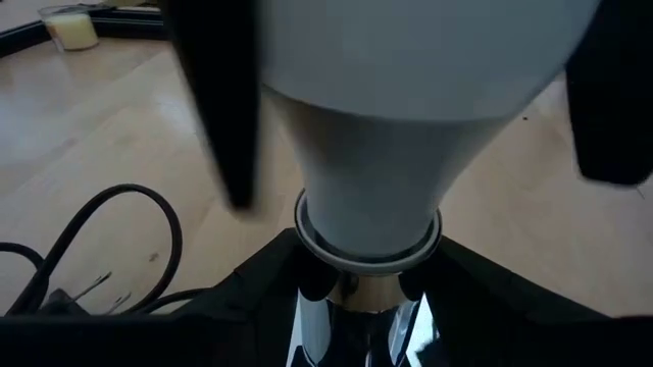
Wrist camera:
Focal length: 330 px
(1) Where along the depth axis is the spot at column 17, row 103, counting from the camera in cm?
Solution: 29.7
(2) Depth of the spot at column 100, row 84 from the viewer in cm?
Solution: 33.3
(3) Tell me the distance from the camera to the spot at column 57, row 232. Measure in cm.
Solution: 18.0
(4) Depth reading at the spot at column 594, row 206 in cm?
Solution: 20.7
(5) what is distance between the spot at column 17, row 103 and the spot at column 594, row 206
Measure in cm.
Solution: 46.7
(6) Quick one: depth of the spot at column 472, row 351 in cm?
Solution: 7.3
(7) How far away does the spot at column 284, row 248 sit from the point where this was shot in cm?
Solution: 8.8
